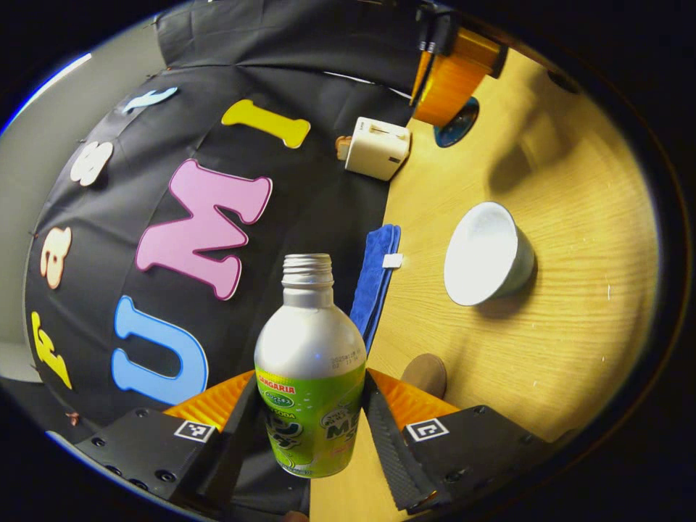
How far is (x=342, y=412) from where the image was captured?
0.098 meters

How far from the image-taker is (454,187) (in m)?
0.331

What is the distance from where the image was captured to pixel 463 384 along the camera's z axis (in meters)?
0.168

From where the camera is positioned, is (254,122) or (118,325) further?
(254,122)

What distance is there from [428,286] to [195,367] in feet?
1.794

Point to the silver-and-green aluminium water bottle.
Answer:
(309,370)

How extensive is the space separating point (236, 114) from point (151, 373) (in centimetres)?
92.9

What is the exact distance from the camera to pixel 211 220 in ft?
1.597

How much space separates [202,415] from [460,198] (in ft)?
1.254

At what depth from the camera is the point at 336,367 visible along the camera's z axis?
9.7 cm

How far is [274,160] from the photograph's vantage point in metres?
0.587

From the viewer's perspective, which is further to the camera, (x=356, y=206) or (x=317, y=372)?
(x=356, y=206)

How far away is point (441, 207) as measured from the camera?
36.2 centimetres

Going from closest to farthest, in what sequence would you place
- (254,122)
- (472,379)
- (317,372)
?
(317,372) → (472,379) → (254,122)

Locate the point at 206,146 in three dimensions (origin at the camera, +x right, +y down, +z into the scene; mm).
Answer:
(-401, -398, 514)

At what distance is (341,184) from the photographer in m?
0.656

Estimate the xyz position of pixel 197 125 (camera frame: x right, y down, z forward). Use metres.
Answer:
(-0.456, -0.509, 0.507)

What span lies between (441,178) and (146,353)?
0.806 metres
